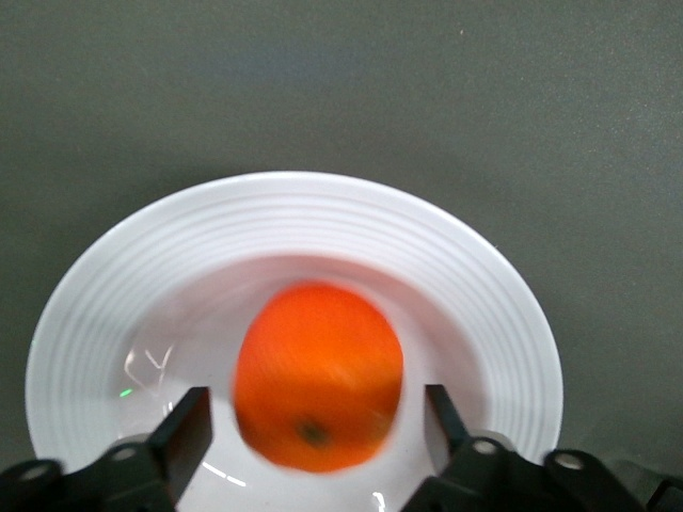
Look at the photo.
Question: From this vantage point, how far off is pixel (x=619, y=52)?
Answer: 6.5 inches

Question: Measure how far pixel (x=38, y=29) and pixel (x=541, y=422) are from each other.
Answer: 10.0 inches

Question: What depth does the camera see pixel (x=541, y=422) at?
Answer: 7.0 inches

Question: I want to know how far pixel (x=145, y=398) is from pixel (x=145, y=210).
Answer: 3.9 inches

